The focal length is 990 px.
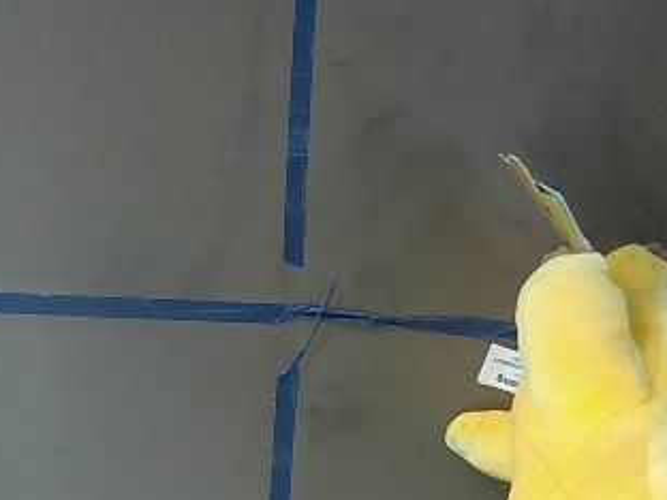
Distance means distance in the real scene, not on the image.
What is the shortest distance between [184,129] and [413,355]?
0.502 ft

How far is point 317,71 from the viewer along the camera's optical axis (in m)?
0.469

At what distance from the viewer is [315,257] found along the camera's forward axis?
47.3 cm

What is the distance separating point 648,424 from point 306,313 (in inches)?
7.26

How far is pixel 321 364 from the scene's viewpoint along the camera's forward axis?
47.6 cm

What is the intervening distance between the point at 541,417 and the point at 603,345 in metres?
0.034

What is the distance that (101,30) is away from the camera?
0.458 meters

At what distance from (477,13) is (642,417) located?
22.0 centimetres

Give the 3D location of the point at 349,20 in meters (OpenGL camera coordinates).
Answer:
(0.007, 0.106, -0.470)

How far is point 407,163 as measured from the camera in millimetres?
476

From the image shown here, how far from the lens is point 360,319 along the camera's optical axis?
47.7 centimetres

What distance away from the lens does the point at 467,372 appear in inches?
19.03

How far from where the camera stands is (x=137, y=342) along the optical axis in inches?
18.34

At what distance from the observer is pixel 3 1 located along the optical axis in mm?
452

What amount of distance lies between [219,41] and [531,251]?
17.7 centimetres

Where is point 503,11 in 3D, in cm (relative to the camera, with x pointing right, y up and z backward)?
(7.8, 11.0, -47.8)

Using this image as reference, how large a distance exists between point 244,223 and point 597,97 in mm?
175

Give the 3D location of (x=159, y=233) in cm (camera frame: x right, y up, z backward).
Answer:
(-8.2, 0.8, -46.5)
